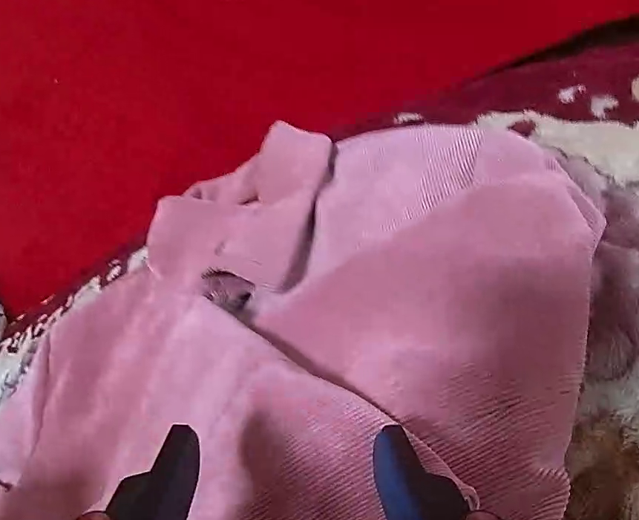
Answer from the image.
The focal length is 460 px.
### How far does the point at (598, 57) lie from the point of view of this shot in meters? Answer in JSON.
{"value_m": 0.245}

### How distant is the point at (210, 82) from the point at (254, 216) in meters? Answer in JSON.
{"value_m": 0.238}

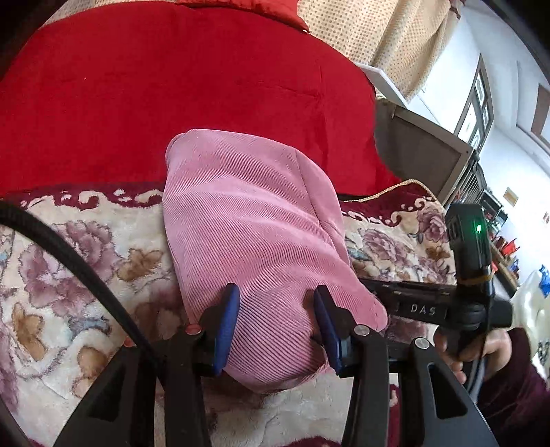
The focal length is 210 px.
### How far does the point at (222, 413) lie from the point of view of this shot in meters? Answer in JSON.
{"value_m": 0.105}

### How distant is the point at (408, 311) from the point at (321, 72) in meters? Answer in JSON.
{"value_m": 0.636}

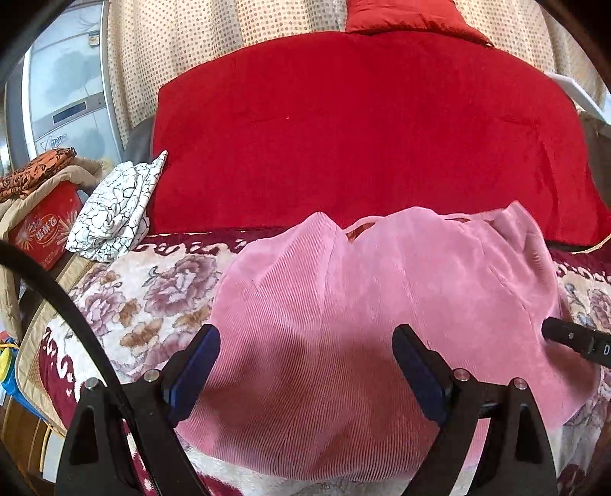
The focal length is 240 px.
### How far does the point at (430, 127) lie from the point of view of this shot in meters? Answer in JSON.
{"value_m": 0.353}

### How distant is the point at (191, 150) from the point at (352, 253) in meters? Answer in JSON.
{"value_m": 0.504}

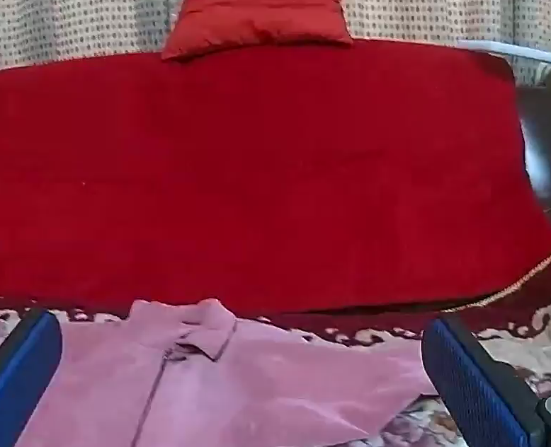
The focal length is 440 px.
### How far does the point at (128, 4) lie from the point of view of this shot in meters? Answer in JSON.
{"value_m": 1.078}

### How distant is the point at (69, 28) from the point at (3, 19) in meters? Answer in JSON.
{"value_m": 0.241}

